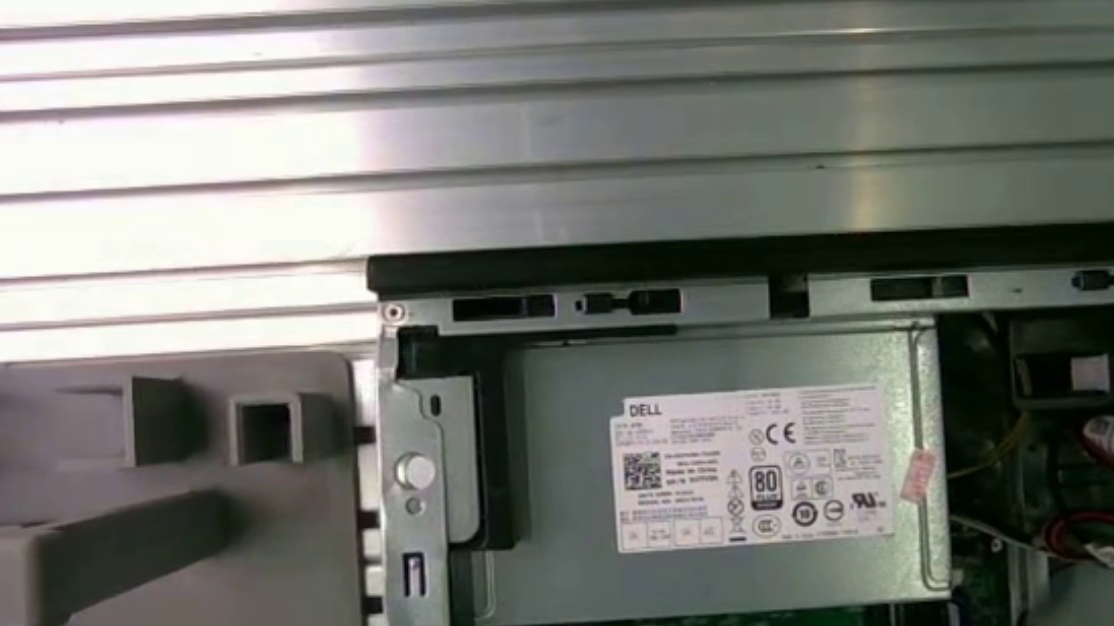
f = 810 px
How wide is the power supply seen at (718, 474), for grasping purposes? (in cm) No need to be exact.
That'd be about 8 centimeters.

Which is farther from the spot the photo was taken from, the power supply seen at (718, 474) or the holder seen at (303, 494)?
That would be the holder.

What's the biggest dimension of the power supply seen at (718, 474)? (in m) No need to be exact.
That's around 0.11 meters.

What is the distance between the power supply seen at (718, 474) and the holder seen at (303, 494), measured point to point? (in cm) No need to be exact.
Roughly 23 centimeters.

